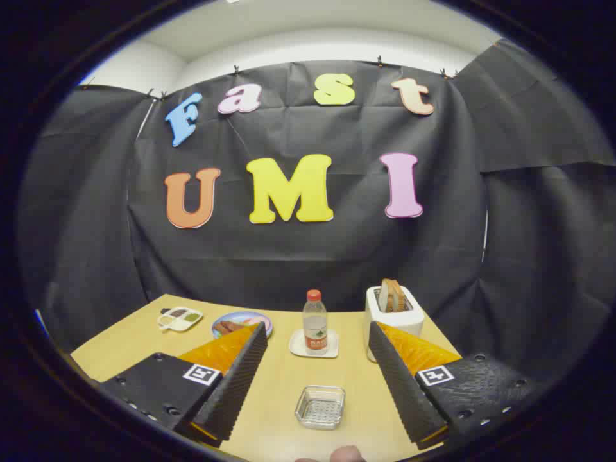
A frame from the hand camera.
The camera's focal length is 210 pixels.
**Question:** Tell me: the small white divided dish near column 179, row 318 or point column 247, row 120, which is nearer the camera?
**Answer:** The small white divided dish near column 179, row 318.

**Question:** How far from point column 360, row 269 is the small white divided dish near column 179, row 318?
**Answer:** 74.1cm.

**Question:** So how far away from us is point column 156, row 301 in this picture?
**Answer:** 72.1cm.

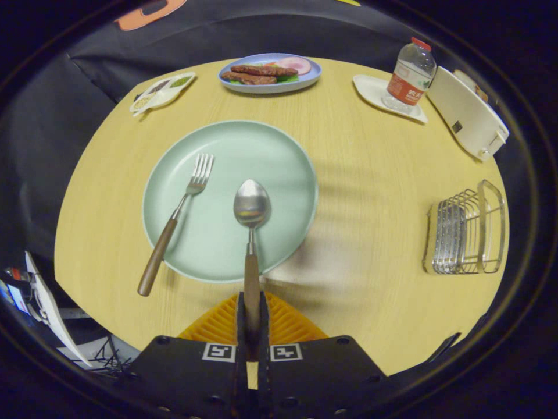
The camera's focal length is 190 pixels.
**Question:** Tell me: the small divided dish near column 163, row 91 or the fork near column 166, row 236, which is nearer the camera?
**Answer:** The fork.

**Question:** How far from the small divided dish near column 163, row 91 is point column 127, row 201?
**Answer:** 31.2cm.

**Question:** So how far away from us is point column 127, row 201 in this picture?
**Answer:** 21.9cm.

